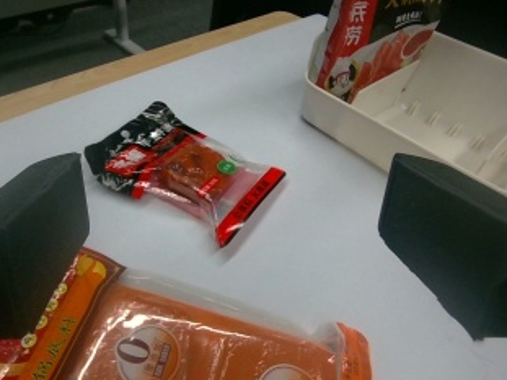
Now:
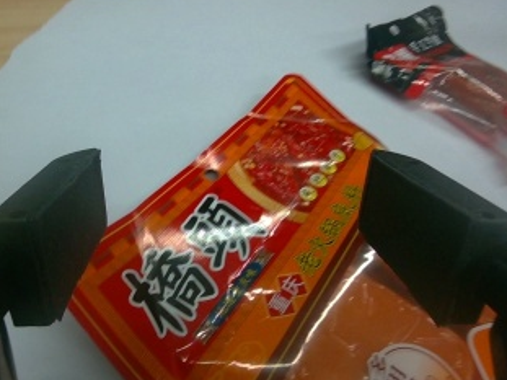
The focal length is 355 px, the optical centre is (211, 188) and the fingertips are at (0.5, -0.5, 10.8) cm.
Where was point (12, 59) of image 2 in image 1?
out of view
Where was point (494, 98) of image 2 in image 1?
[190, 186]
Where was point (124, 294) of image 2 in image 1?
out of view
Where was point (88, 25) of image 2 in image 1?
out of view
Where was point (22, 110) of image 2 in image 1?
out of view
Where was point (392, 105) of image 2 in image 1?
[127, 206]
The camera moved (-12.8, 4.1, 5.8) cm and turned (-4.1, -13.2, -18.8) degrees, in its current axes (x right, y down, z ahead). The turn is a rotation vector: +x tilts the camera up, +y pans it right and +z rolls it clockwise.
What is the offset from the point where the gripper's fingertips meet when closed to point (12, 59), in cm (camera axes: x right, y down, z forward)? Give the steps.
In image 1: out of view, so can't triangulate
Depth by eye ~ 22.7 cm
Right of the camera ~ -12.9 cm
Down from the camera ~ -8.3 cm
Offset = (right, down, depth) - fingertips = (-12.9, -8.3, 22.7) - (0.5, -0.5, 10.8) = (-13.4, -7.8, 11.9) cm
Would the fingertips close on that exact spot? no
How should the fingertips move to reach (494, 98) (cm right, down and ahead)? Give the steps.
In image 1: (190, 186)
Lens distortion: small
Without the rotation = (190, 186) rotated by (4.1, 13.2, 18.8) degrees = (277, 167)
Parallax in x = 277 - 494 = -217 px
Pixels from centre = 277 - 211 = 66 px
Depth = (focal length * move right - pixels from centre * move ahead) / parallax = (355 * (-12.8) - 66 * 5.8) / (-217) = (-4544 - 382.8) / (-217) = -4926.8 / (-217) = 22.7 cm
Right of the camera ~ 18.3 cm
Down from the camera ~ -5.8 cm
Offset = (right, down, depth) - fingertips = (18.3, -5.8, 22.7) - (0.5, -0.5, 10.8) = (17.8, -5.3, 11.9) cm
Would the fingertips close on that exact spot? no
